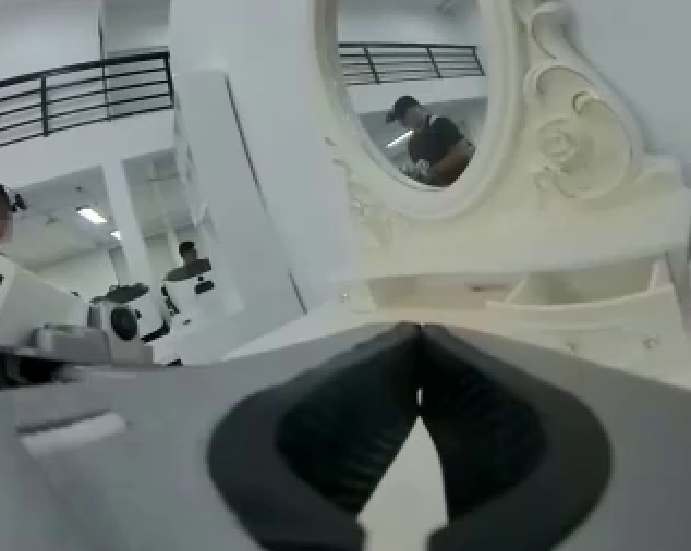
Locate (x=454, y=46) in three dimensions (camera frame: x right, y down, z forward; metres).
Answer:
(0.163, -0.357, 0.411)

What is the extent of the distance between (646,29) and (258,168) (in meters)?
1.490

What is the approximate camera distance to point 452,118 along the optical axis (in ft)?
1.592

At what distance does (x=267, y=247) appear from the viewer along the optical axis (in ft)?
5.161

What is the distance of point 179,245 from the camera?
4.176 m

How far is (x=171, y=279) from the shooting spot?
2.775 m

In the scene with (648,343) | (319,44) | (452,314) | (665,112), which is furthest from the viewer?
(319,44)

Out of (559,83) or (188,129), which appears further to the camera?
(188,129)

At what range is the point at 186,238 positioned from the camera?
14.238 feet

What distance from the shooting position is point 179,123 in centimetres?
155.4

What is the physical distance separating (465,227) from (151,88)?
13.133 ft

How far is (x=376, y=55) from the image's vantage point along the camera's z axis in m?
0.572

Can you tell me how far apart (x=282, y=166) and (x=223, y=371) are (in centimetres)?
121.7

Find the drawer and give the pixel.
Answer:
[596,299]

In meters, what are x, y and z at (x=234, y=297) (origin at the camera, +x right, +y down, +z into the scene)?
(-0.540, 0.118, 1.676)

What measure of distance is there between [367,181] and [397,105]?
0.621 feet

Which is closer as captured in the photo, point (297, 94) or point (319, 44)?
point (319, 44)

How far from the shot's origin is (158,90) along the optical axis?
316.1 cm
